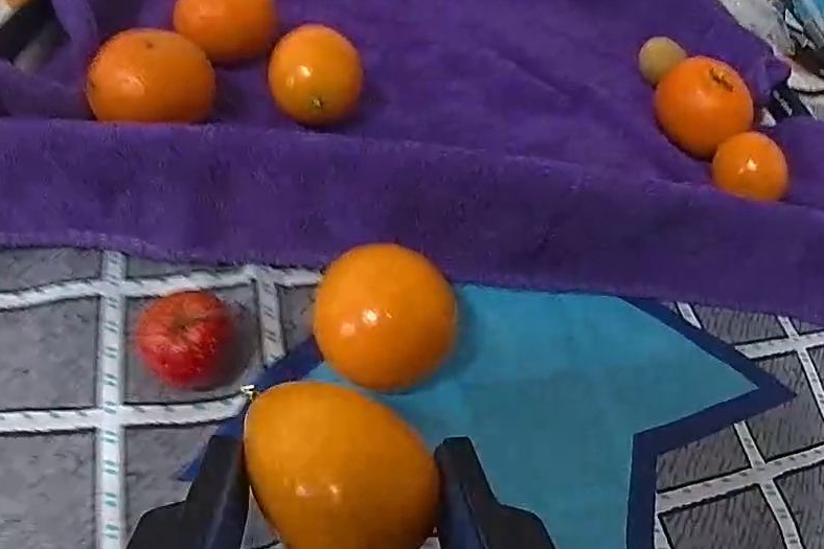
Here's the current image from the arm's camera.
### Would nudging the orange at (340, 481) leftward in the camera's view give it more room from the red apple?
no

### Scanning this image right to left, as in Arabic, would you reach the red apple before or after the centre?
after

### If pixel rows were numbered from the bottom of the photo upward, which of the red apple or the orange at (340, 481) would sit on a lower-numbered row?
the orange

